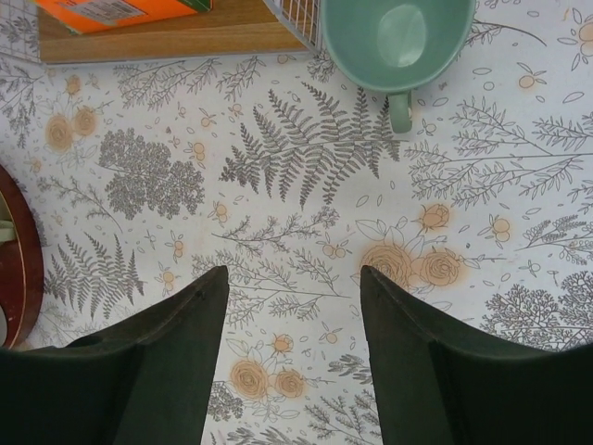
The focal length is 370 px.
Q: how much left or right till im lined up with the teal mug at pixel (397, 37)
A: 73 mm right to line up with the teal mug at pixel (397, 37).
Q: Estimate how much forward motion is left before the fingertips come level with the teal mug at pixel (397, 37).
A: About 191 mm, forward only.
